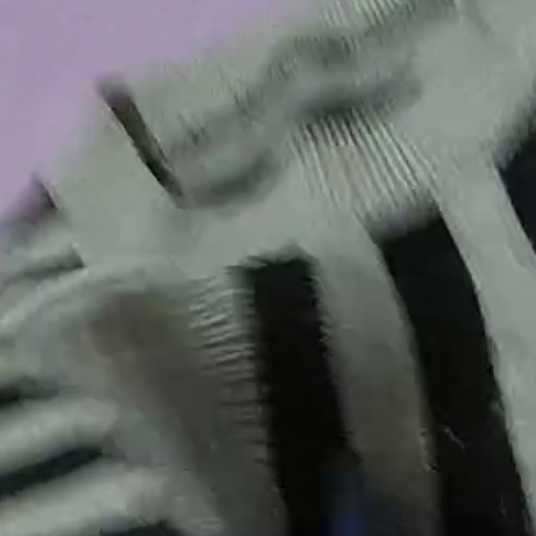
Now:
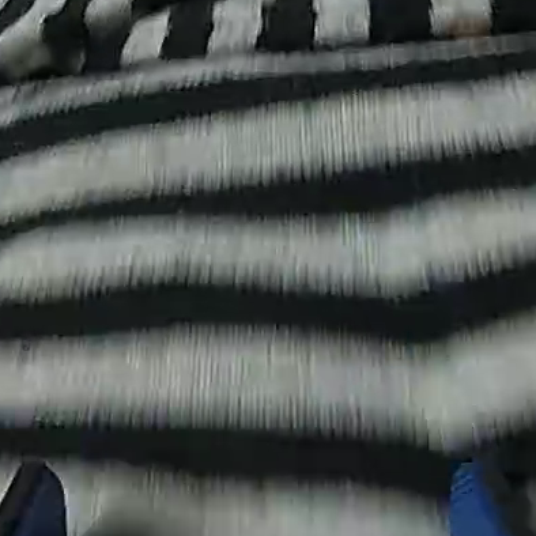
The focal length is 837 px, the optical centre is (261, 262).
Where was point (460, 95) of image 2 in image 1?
out of view
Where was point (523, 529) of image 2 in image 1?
on the gripper
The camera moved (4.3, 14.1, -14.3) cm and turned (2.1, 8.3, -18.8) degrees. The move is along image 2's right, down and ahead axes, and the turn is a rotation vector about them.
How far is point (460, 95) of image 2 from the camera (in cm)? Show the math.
Match in image 1: out of view, so can't triangulate
Depth by eye ~ 16.2 cm
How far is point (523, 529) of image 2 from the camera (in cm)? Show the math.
Match in image 1: it moves with the camera, so can't triangulate
Depth by eye ~ 9.4 cm
